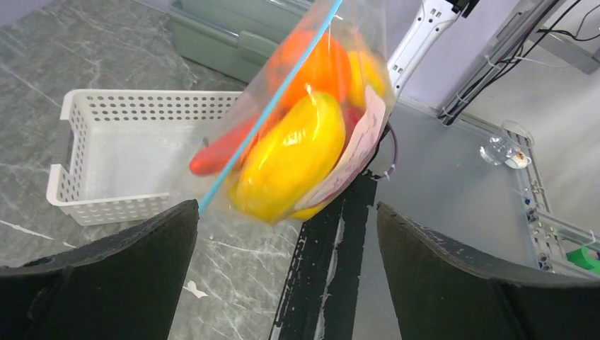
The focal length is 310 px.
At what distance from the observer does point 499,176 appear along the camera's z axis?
0.772m

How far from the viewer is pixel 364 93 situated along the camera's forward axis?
0.242m

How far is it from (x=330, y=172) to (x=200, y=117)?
16.45 inches

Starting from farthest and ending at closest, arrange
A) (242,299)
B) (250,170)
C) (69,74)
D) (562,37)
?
1. (562,37)
2. (69,74)
3. (242,299)
4. (250,170)

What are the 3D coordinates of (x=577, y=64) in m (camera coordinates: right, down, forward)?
(0.608, -0.234, 0.662)

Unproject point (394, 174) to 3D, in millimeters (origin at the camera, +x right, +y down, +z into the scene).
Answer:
(209, 6, 671)

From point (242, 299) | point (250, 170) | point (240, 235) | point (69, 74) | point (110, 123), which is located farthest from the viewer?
point (69, 74)

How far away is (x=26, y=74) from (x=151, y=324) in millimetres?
694

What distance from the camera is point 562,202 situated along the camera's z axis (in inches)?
51.08

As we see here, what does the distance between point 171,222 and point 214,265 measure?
37.3 centimetres

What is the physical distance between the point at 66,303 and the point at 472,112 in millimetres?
1048

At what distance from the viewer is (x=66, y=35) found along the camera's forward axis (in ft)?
2.128

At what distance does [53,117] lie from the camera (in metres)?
0.530

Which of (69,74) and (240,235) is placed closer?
(240,235)

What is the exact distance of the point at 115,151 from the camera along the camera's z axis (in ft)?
1.711

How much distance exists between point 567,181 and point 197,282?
55.92 inches

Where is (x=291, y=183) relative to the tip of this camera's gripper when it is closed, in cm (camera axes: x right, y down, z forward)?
(0.1, -0.9, 7.6)

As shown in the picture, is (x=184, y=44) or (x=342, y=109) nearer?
(x=342, y=109)

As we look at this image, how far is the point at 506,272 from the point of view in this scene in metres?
0.068

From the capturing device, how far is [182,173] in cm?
53.1

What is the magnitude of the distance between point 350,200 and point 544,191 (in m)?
0.573

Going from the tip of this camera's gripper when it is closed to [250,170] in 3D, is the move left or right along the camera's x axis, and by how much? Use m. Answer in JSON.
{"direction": "left", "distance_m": 0.029}

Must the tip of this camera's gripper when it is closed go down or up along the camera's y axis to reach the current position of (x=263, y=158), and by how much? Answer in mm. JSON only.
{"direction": "up", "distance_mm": 27}

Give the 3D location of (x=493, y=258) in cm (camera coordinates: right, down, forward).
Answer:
(5.3, 2.4, 8.2)

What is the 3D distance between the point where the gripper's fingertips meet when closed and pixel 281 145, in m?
0.080

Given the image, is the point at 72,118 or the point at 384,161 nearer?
the point at 72,118

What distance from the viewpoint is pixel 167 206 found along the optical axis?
17.69 inches
